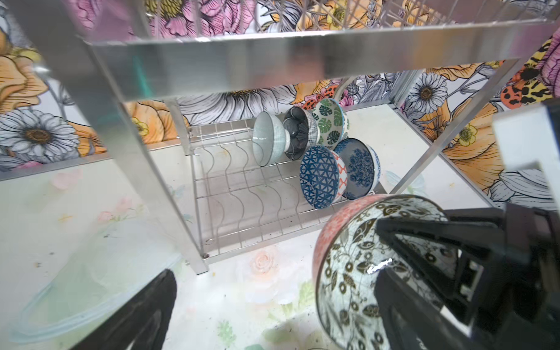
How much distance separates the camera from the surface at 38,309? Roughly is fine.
About 13 inches
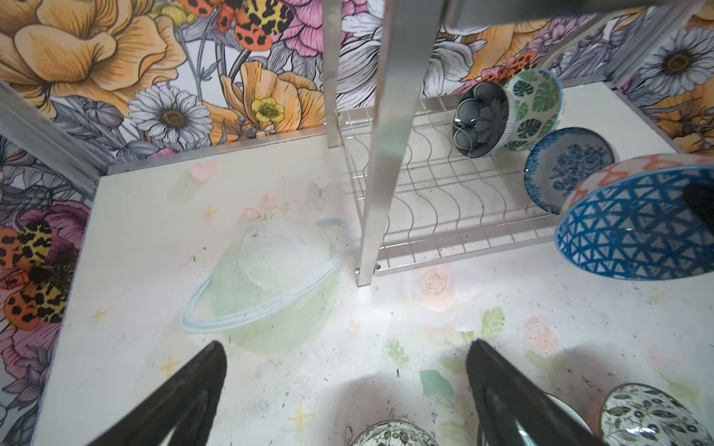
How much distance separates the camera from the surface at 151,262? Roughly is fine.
About 16 inches
